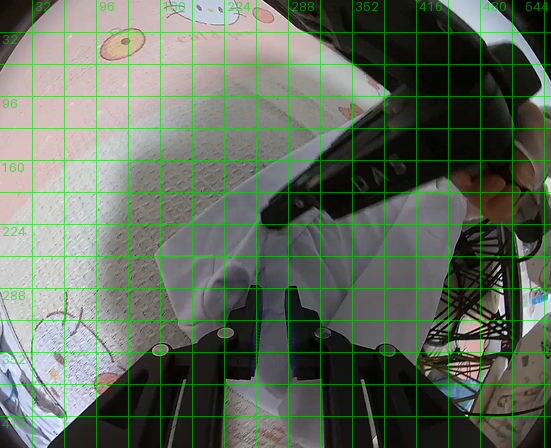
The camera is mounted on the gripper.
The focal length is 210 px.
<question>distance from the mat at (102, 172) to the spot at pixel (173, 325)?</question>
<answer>8.6 inches</answer>
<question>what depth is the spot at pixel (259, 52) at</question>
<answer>16.1 inches</answer>
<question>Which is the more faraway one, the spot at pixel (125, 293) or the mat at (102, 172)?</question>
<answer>the mat at (102, 172)</answer>
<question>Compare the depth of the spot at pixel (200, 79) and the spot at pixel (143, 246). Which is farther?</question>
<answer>the spot at pixel (200, 79)</answer>
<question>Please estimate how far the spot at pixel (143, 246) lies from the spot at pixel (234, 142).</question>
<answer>7.3 inches</answer>
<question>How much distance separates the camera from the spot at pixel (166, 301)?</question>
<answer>7.5 inches</answer>
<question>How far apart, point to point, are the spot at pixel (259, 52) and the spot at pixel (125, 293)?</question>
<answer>22.5 inches</answer>
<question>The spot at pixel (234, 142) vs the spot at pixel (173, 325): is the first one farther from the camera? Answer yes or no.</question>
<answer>yes</answer>
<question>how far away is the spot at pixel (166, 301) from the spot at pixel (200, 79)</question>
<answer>14.5 inches</answer>
